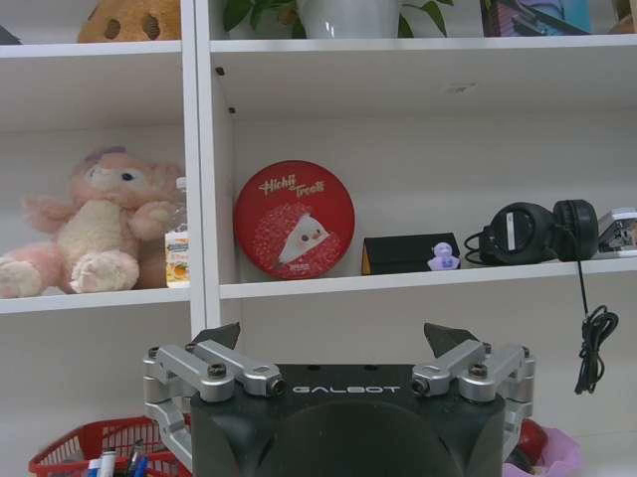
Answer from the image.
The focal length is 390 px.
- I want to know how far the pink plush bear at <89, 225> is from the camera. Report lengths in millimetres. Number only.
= 613
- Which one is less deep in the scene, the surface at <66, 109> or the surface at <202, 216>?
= surface at <202, 216>
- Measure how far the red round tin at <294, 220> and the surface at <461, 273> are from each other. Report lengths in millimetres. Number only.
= 295
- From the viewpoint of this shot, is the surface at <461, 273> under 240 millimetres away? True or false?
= False
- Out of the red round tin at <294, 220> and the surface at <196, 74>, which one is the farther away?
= red round tin at <294, 220>
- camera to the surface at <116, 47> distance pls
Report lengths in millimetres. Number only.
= 533
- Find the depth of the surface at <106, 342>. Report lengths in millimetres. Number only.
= 720
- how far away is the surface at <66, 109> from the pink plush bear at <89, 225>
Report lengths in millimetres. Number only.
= 227
